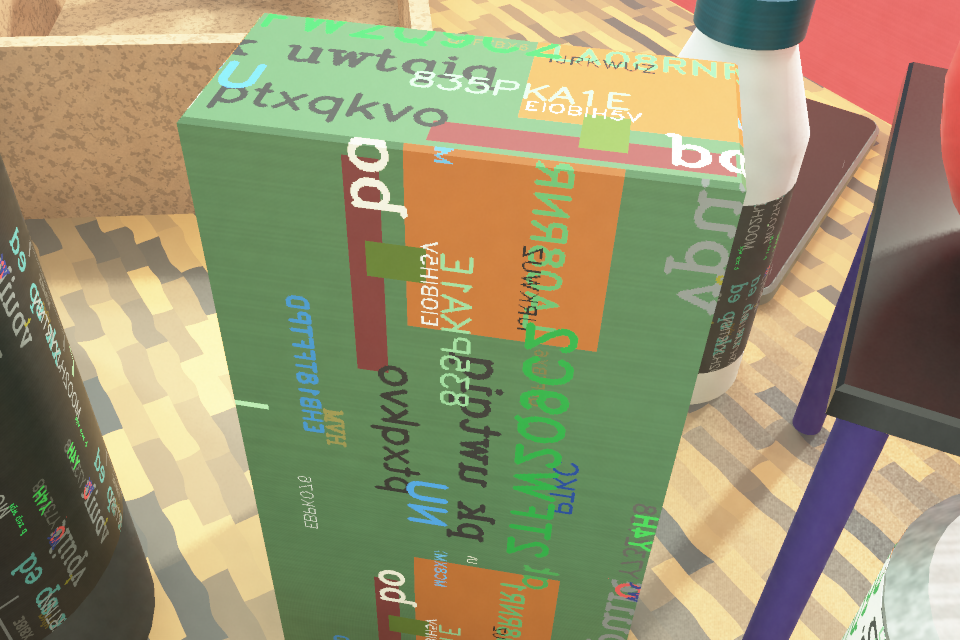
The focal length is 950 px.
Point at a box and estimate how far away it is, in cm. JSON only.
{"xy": [461, 315], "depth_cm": 16.1}
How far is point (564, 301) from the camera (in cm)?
15.5
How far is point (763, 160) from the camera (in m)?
0.257
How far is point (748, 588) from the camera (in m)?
0.269
